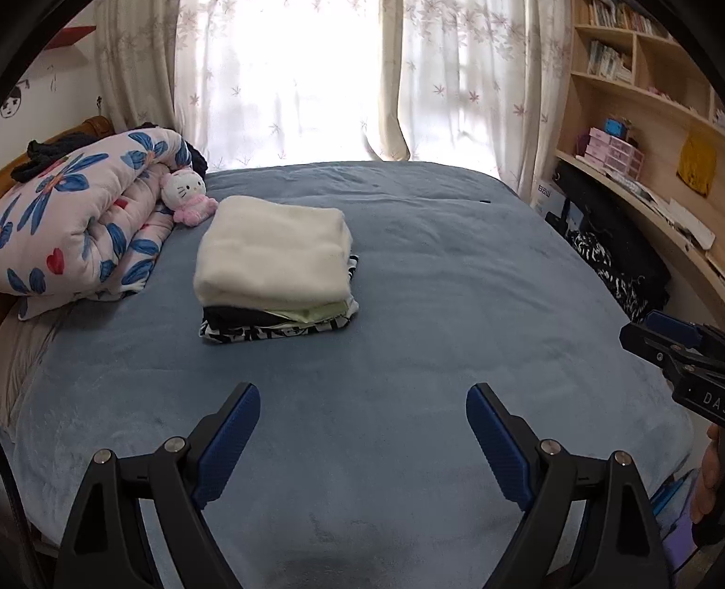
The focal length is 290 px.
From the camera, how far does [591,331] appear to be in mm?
545

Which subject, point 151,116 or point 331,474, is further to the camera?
point 151,116

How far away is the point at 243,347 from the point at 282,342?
77mm

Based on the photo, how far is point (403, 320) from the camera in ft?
1.85

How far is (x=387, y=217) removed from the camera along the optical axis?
0.84m

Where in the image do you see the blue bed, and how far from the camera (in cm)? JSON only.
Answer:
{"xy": [455, 297], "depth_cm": 62.0}

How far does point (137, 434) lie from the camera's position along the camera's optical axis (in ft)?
1.08

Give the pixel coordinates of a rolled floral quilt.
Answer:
(72, 227)

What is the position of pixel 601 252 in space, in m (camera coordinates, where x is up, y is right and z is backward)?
(0.199, 1.023, -0.912)

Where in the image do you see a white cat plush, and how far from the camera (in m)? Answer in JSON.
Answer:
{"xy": [186, 194], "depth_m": 0.758}

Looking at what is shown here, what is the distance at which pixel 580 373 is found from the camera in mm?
458

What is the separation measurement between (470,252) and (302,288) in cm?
50.0

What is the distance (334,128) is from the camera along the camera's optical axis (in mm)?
1178

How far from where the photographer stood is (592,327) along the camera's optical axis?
551mm

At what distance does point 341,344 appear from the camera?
51.7 cm

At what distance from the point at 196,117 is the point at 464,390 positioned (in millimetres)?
1475

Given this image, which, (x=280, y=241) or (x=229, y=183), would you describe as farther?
(x=229, y=183)

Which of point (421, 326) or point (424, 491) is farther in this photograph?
point (421, 326)

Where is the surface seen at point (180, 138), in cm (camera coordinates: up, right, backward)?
(53.9, -61.0, -72.7)

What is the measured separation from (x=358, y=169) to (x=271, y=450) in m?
1.12
